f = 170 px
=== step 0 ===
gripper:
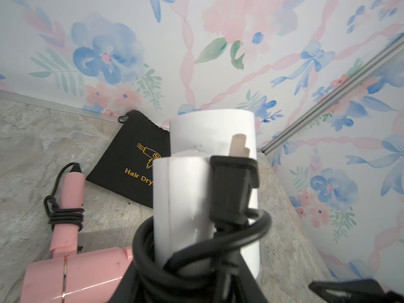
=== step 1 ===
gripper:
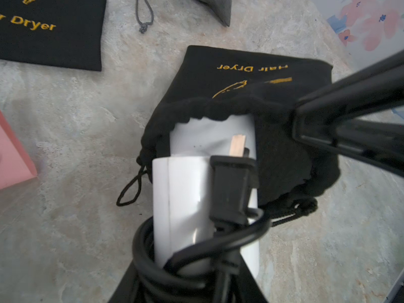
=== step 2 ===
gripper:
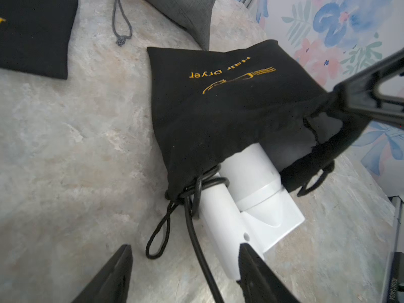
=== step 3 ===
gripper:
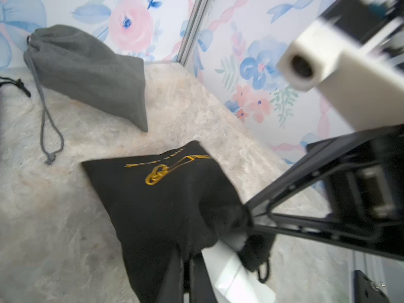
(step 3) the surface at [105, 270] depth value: 19 centimeters
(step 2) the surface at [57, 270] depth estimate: 11 centimeters
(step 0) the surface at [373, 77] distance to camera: 67 centimeters
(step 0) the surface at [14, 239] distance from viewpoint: 22 centimeters
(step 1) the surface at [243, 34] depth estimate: 35 centimeters
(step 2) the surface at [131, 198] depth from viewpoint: 16 centimeters
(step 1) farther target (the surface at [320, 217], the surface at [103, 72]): the surface at [320, 217]
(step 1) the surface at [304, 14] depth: 46 centimeters
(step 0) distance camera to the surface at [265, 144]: 92 centimeters
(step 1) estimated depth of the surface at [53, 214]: 16 centimeters
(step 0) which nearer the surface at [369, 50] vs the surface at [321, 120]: the surface at [369, 50]
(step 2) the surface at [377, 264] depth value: 33 centimeters
